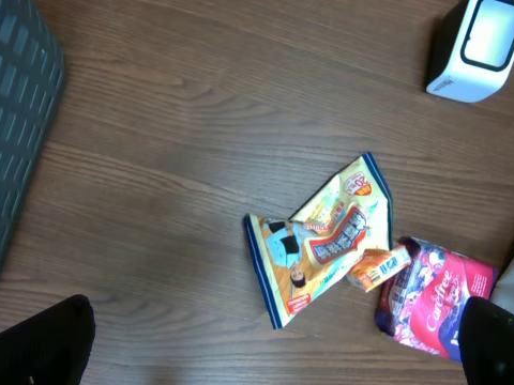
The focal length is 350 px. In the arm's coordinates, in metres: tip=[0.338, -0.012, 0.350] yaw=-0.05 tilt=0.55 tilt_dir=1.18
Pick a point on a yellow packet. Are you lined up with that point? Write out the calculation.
Yellow packet: pixel (308, 247)
Going straight down, the gripper lands at: (215, 234)
Error right in the picture ≈ 0.109 m
Error up in the picture ≈ -0.013 m
Picture right, in the arm's axes = (cos(yaw), sin(yaw)) = (cos(-0.05), sin(-0.05)) = (0.999, -0.050)
Picture up, in the arm's axes = (-sin(yaw), cos(yaw)) = (0.050, 0.999)
Move = error right × picture right + error up × picture up = 0.109 × (0.999, -0.050) + (-0.013) × (0.050, 0.999) = (0.108, -0.018) m
Target = tip + move = (0.338, -0.012) + (0.108, -0.018) = (0.446, -0.030) m
Distance to move = √(0.108² + (-0.018)²) = 0.109 m
Lined up (within 0.02 m)? 0.109 ≥ 0.02, so no
